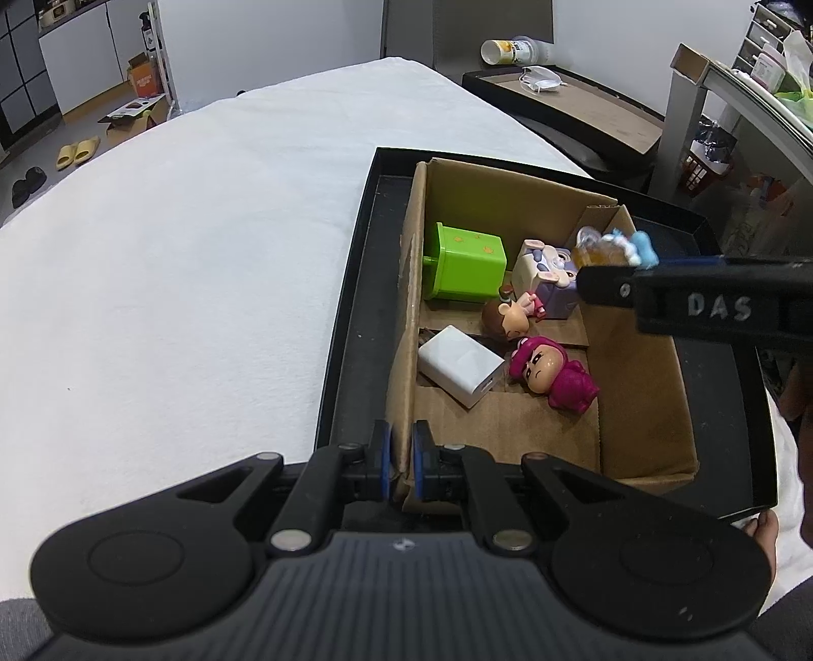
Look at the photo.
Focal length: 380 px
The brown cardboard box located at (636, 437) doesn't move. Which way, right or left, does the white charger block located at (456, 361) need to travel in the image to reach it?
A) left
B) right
B
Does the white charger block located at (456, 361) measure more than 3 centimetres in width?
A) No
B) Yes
B
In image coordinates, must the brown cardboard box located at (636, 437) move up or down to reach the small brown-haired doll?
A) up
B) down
A
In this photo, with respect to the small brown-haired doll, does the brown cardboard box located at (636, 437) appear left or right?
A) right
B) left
A
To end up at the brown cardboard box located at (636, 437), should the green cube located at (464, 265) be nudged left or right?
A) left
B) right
B
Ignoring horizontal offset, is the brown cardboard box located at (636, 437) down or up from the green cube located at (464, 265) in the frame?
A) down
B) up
A
